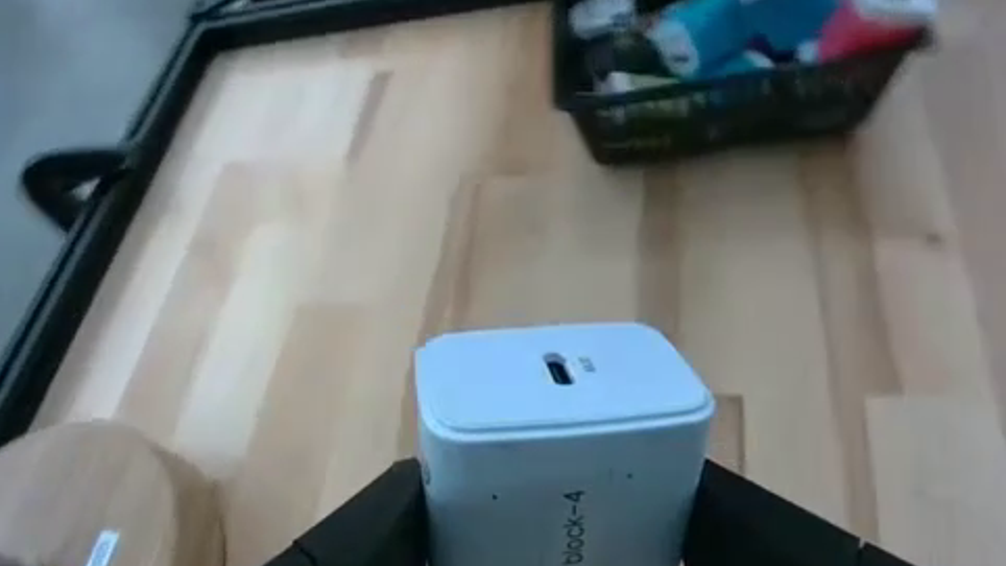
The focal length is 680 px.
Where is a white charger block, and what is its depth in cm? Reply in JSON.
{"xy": [556, 496], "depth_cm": 8.6}
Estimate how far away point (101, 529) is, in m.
0.271
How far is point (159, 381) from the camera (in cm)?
34.8
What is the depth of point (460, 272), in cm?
33.5
